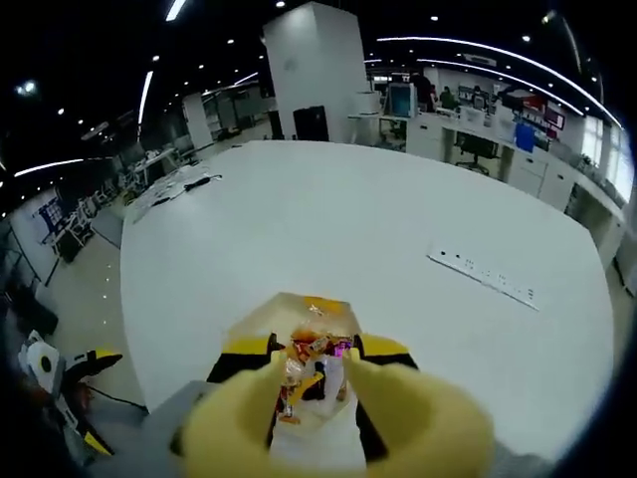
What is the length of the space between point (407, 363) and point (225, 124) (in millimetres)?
6746

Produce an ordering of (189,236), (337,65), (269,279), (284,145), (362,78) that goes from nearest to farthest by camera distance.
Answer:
1. (269,279)
2. (189,236)
3. (284,145)
4. (337,65)
5. (362,78)

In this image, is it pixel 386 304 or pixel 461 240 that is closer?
pixel 386 304

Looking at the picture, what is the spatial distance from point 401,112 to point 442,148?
583 mm

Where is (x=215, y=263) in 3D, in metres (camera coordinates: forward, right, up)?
(0.435, -0.229, -0.049)

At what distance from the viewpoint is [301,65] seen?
6.663 feet

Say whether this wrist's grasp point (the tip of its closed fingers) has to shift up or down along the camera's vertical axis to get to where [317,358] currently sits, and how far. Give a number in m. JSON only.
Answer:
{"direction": "down", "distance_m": 0.089}

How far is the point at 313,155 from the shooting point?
36.22 inches

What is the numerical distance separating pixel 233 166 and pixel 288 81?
229.7 centimetres

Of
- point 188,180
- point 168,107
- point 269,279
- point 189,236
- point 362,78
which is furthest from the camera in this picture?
point 168,107

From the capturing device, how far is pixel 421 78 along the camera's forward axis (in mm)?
2620

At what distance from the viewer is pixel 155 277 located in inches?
16.57

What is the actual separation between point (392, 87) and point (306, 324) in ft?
7.700

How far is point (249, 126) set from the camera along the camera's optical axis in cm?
511.1

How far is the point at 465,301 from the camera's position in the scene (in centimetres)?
27.8

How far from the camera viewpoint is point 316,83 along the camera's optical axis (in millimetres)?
2124

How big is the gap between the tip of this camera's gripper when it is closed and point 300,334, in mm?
161

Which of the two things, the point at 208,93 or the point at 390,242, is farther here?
the point at 208,93

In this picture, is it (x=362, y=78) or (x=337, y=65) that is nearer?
(x=337, y=65)

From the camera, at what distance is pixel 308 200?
23.19 inches

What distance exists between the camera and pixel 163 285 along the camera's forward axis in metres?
0.395

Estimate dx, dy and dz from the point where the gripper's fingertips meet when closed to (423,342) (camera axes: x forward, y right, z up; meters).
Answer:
(0.119, 0.141, -0.088)

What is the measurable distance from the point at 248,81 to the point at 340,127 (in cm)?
391.7

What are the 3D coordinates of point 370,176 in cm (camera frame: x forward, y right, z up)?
(66.6, 18.1, 21.8)

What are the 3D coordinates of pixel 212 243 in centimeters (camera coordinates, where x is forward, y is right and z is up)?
(49.4, -26.8, -0.5)

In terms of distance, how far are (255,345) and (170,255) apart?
1.796ft

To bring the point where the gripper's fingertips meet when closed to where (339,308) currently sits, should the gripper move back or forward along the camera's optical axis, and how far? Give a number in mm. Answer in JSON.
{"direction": "forward", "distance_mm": 157}
